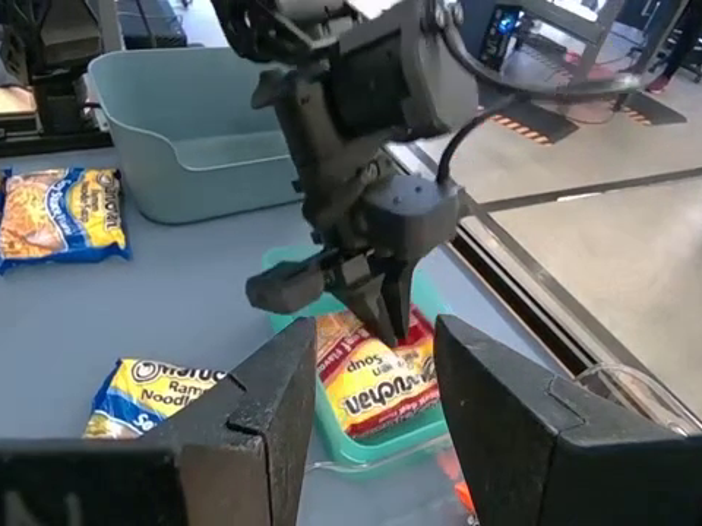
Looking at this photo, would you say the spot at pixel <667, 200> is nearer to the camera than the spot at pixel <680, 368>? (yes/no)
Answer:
No.
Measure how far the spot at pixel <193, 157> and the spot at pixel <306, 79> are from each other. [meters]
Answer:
About 0.34 meters.
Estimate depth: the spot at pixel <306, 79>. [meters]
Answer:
About 0.28 meters.
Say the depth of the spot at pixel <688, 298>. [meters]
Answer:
About 1.95 meters.
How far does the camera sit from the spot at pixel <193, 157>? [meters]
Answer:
About 0.58 meters.
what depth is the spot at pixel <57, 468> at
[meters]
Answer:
About 0.03 meters.
